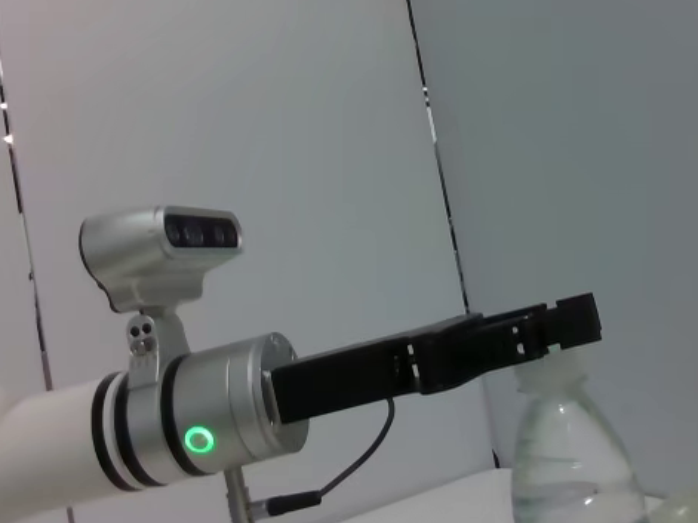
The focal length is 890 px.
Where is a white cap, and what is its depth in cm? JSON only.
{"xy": [560, 371], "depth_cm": 41.2}
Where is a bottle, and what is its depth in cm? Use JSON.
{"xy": [572, 476], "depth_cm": 40.0}
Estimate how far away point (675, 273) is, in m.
0.693
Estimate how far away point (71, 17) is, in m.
0.807
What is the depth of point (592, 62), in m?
0.746
